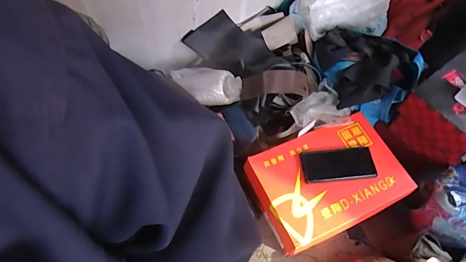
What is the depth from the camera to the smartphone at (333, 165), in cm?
77.7
